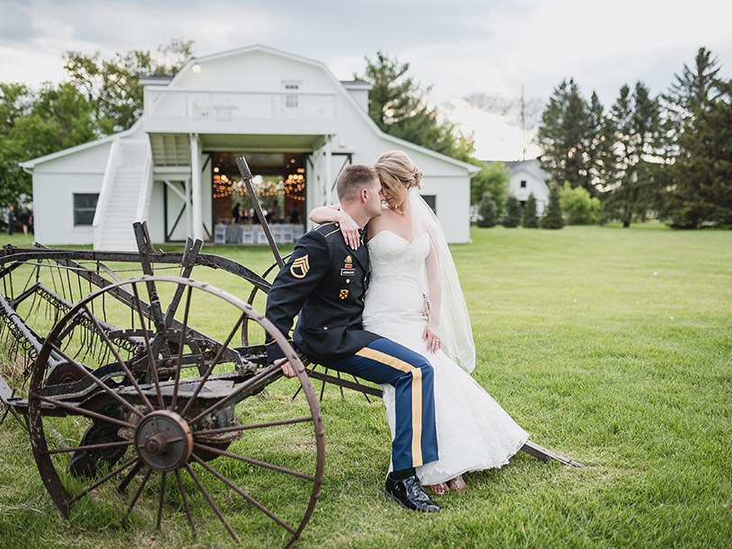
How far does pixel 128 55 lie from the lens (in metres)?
42.9

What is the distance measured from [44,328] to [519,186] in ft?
201

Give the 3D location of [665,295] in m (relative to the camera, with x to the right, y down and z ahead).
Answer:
(5.44, 0.37, 10.32)

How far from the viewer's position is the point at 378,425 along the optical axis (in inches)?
170

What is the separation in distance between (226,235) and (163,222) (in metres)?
3.05

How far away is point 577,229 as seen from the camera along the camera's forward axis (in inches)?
1598

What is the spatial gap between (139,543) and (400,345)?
1.65 m

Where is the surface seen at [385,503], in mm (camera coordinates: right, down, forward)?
(109, 1252, 3131)

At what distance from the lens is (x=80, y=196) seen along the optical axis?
22.2 metres

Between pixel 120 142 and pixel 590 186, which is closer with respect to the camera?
pixel 120 142

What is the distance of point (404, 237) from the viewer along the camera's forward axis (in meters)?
3.74

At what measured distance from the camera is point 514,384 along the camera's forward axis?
17.0 feet

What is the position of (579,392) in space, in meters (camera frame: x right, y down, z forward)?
(1.84, 1.01, 4.89)

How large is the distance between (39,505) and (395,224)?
2572 millimetres

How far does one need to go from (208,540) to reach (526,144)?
63046 millimetres

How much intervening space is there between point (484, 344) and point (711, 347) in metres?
2.49

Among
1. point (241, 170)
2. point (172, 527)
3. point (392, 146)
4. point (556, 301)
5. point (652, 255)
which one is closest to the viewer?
point (172, 527)

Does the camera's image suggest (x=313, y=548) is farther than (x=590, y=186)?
No

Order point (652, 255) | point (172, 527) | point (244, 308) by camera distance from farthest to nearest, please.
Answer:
1. point (652, 255)
2. point (172, 527)
3. point (244, 308)

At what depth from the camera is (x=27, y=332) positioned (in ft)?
12.7

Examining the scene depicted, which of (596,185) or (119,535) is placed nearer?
(119,535)

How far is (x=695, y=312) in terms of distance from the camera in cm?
841

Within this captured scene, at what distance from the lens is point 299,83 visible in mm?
22736
